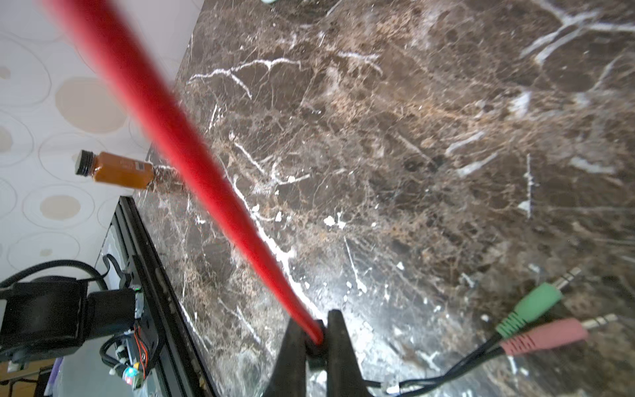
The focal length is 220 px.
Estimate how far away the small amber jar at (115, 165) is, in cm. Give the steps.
Real size ≈ 5.0 cm
Edge pixels: (112, 183), (117, 155)
Size in the image = √((117 − 112)² + (183 − 155)²) = 28 px
Depth = focal length × real size / size in the image = 220 × 5.0 / 28 = 39.3 cm
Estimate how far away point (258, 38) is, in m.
0.318
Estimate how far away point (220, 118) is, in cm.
34.0
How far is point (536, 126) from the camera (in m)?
0.129
